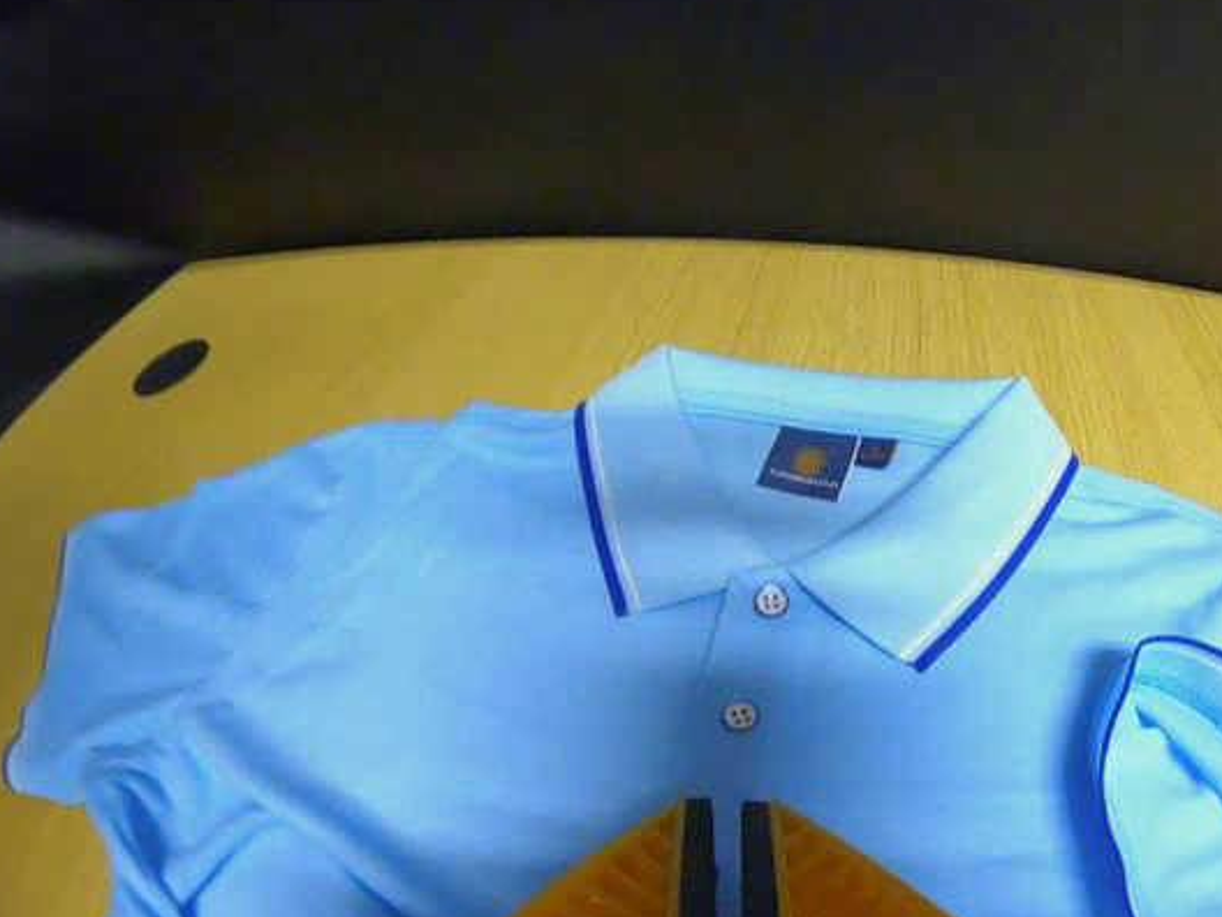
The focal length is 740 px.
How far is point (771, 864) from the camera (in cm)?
11.7
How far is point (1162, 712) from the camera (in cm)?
16.9
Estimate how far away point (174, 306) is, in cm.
37.8
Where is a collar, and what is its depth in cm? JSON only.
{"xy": [906, 573], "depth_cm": 21.3}
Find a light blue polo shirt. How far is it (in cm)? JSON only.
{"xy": [762, 584], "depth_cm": 21.4}
